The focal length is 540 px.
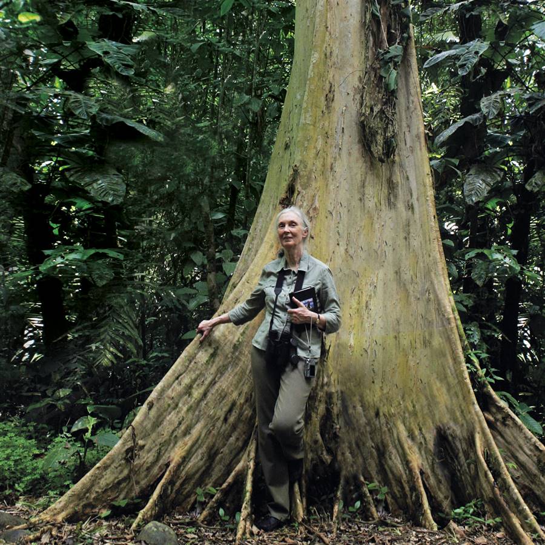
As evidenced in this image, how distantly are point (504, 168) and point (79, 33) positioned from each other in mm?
5222

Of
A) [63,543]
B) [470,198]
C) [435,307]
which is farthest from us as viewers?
[470,198]

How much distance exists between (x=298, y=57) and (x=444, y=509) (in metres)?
4.04

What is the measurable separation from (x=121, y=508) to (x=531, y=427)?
386cm

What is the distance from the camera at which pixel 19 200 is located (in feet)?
18.5

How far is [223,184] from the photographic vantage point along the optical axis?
6.39 m

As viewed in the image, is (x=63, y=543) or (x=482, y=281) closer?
(x=63, y=543)

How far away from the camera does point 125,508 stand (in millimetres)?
3904

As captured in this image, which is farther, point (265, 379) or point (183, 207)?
point (183, 207)

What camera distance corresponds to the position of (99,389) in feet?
19.6

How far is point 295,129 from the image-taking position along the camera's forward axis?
4695mm

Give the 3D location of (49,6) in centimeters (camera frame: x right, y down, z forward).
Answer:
(-214, -256, 523)

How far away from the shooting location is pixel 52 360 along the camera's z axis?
5.52 m

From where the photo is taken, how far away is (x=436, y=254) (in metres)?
4.59

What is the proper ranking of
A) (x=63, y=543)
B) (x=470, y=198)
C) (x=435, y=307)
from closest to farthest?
1. (x=63, y=543)
2. (x=435, y=307)
3. (x=470, y=198)

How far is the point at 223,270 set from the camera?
6.21 metres

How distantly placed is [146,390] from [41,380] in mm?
1163

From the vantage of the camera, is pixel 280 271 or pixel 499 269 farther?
pixel 499 269

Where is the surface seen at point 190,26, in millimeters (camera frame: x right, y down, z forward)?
(-1008, -3025, 6668)

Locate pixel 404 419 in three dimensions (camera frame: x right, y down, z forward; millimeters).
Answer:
(1020, 1137, 4184)

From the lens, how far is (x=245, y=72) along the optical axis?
264 inches

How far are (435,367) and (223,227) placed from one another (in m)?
3.46

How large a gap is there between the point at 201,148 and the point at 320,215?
7.81 feet
